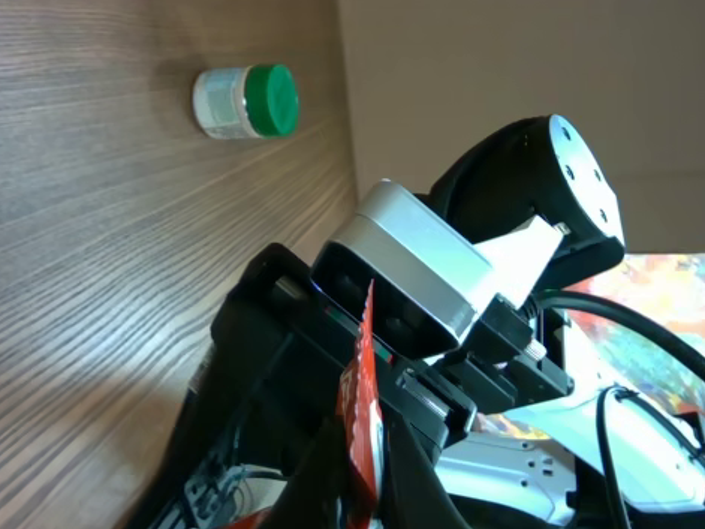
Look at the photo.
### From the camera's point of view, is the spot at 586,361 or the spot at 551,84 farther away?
The spot at 551,84.

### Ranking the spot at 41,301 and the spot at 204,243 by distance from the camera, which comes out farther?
The spot at 204,243.

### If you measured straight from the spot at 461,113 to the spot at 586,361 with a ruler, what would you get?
61.4 cm.

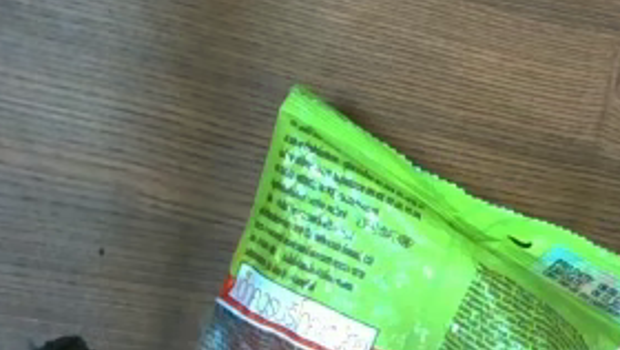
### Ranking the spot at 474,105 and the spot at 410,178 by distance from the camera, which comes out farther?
The spot at 474,105.

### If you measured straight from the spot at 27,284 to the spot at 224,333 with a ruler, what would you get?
7.2 cm.

